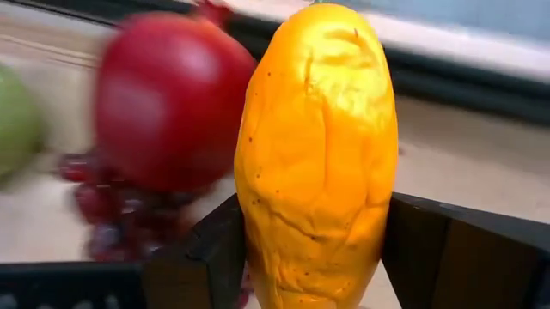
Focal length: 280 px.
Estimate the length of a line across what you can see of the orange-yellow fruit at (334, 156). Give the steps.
Real size: about 4.6 cm
Edges: (235, 156), (397, 156)
Size in the image = 397 - 235 = 162 px
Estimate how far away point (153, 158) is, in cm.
11.3
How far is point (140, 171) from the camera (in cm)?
11.8
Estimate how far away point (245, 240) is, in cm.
9.0
